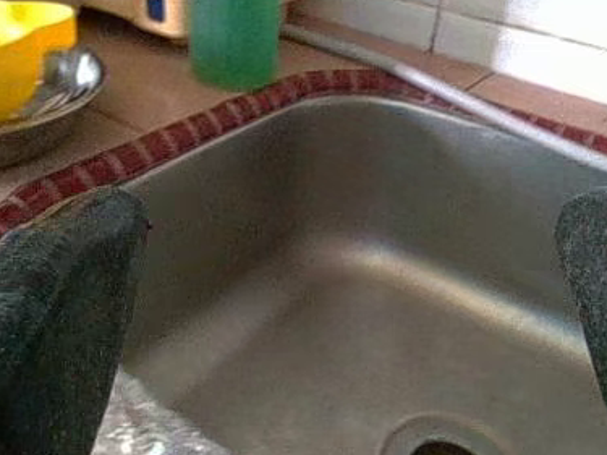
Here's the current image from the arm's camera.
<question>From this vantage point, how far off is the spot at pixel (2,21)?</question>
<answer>It's roughly 36.2 centimetres from the lens.</answer>
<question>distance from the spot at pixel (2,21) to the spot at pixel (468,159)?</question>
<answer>Best guess: 30.6 centimetres.</answer>
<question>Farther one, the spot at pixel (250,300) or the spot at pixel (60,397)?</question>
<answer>The spot at pixel (250,300), I'd say.</answer>
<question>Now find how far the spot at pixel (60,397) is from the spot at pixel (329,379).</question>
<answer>Around 37.7 centimetres, point to point.</answer>
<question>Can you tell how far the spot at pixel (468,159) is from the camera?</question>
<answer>I'd estimate 44.7 centimetres.</answer>
